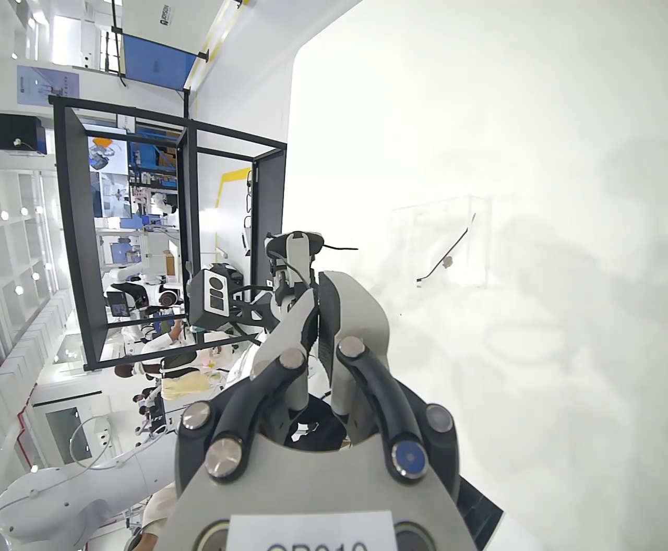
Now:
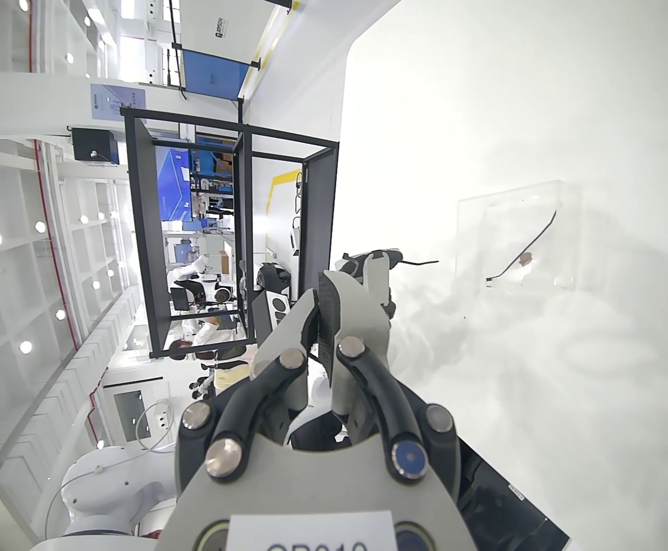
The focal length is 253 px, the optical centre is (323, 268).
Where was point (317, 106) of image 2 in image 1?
[269, 104]
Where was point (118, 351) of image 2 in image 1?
[47, 364]
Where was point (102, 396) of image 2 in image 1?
[32, 415]
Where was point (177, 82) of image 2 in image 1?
[116, 67]
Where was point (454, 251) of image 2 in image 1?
[389, 254]
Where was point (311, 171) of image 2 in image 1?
[261, 170]
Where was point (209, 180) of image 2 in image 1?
[151, 174]
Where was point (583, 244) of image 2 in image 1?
[492, 249]
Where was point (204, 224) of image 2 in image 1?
[146, 221]
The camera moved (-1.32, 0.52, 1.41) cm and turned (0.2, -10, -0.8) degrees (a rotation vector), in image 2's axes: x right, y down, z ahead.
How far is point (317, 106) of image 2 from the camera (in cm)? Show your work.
In image 1: (269, 104)
Lens distortion: small
Corrected for the turn = (269, 104) rotated by (-0.2, 10, 0.8) degrees = (316, 108)
Shift in y = 108 - 106 = 2 px, too small to triangulate
Depth by eye ≈ 214.3 cm
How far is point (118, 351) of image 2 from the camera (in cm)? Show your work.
In image 1: (47, 364)
Lens distortion: too large to triangulate
Depth by eye ≈ 415.4 cm
